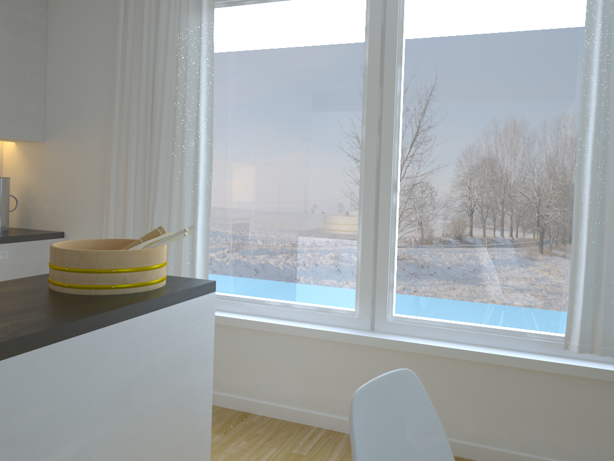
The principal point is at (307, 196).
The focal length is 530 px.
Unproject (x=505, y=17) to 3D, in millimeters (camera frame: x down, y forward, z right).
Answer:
(-888, 2631, 982)

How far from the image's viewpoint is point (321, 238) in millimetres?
2992

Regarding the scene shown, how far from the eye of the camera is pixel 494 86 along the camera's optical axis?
8.69 ft

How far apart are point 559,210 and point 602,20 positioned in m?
0.87

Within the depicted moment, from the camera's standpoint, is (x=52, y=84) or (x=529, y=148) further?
(x=52, y=84)

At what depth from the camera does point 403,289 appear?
282 cm

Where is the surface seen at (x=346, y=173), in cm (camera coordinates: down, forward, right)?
(-13, 293, 22)

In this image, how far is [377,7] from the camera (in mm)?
2835

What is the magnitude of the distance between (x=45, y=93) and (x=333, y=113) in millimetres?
2052

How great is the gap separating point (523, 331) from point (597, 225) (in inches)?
24.7

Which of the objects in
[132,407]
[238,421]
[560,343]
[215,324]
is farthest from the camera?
[215,324]

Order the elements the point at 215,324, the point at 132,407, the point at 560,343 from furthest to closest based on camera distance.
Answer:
the point at 215,324 → the point at 560,343 → the point at 132,407

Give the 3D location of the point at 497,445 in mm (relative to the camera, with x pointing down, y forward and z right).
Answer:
(1198, 2564, 923)

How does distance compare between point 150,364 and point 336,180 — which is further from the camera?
point 336,180

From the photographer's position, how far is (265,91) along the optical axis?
312 centimetres

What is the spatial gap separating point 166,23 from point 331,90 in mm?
1104

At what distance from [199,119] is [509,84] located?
5.56ft

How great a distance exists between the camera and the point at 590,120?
2.37 m

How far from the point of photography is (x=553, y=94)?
2553 mm

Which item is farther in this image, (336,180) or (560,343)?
(336,180)

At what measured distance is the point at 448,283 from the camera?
274cm

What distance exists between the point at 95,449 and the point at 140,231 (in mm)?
1943

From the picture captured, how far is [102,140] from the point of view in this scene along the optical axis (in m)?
3.45
